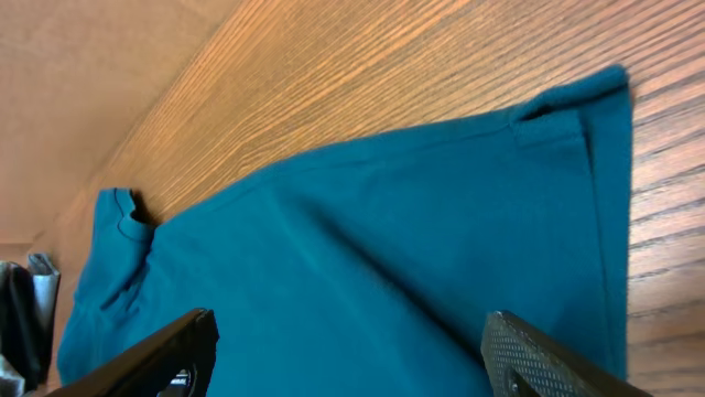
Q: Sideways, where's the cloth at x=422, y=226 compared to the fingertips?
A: right 0.037 metres
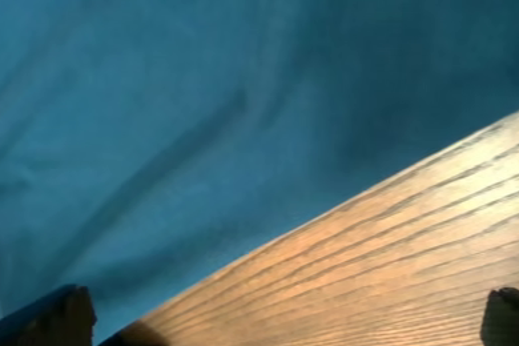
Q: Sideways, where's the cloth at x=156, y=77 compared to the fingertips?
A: left 0.064 metres
